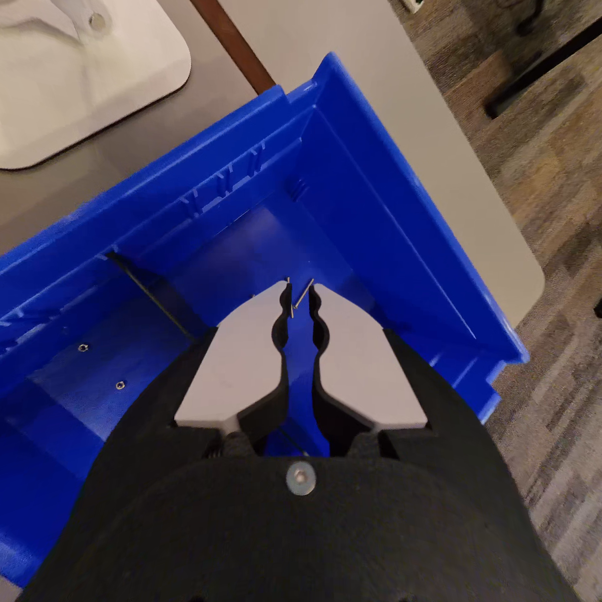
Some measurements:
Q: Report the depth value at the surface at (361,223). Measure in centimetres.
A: Its depth is about 18.8 centimetres.
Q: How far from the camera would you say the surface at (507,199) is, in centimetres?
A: 124.3 centimetres from the camera.
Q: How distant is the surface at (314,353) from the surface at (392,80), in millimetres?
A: Just about 281 millimetres.
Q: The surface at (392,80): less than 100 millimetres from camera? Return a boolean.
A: false
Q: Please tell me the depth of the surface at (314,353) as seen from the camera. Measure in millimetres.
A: The depth is 229 millimetres.
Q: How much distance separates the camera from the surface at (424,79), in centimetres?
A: Around 26.4 centimetres.
